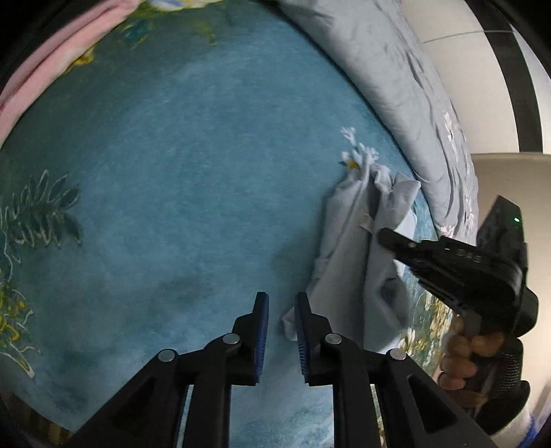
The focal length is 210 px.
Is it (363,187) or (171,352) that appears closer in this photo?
(171,352)

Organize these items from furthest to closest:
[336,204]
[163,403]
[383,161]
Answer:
[383,161], [336,204], [163,403]

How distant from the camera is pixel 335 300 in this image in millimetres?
245

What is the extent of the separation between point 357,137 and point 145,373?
1.236 ft

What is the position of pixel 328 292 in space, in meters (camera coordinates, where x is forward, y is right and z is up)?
(0.240, 0.060, -0.063)

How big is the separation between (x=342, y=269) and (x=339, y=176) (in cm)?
12.8

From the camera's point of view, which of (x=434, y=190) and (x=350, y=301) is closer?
(x=350, y=301)

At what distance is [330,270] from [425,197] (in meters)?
0.409

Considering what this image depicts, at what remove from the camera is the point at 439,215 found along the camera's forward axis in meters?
0.445

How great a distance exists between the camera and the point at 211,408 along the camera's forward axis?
46 millimetres

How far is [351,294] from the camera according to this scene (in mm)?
255

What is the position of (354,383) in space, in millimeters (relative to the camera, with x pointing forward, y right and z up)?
(55, 26, -48)

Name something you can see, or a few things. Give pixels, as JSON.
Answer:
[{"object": "pink folded garment", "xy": [45, 59]}]

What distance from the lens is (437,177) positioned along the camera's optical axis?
41.4cm

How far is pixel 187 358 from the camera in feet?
0.229

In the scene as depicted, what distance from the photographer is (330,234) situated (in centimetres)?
24.9

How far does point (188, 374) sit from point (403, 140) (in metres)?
0.477

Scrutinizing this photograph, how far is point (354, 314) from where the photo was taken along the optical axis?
0.843 ft
